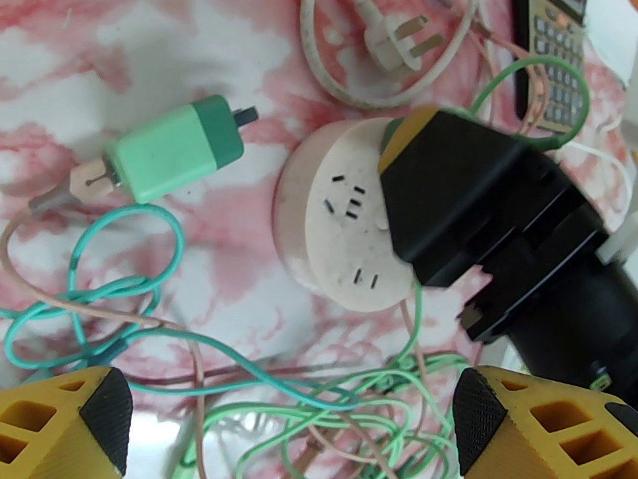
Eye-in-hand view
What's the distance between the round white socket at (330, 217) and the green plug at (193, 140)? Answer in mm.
79 millimeters

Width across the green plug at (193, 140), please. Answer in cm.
2.6 centimeters

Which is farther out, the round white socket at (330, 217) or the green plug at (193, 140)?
the round white socket

